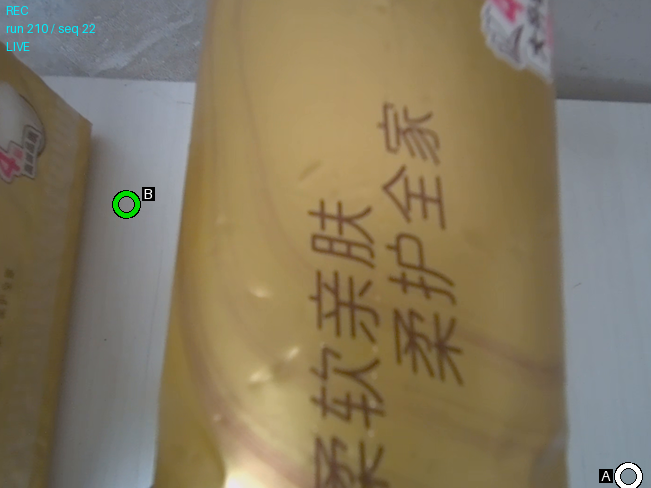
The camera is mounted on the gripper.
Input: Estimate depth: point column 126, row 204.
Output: 5.6 inches
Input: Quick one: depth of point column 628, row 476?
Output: 4.3 inches
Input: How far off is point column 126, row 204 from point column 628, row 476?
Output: 9.0 inches
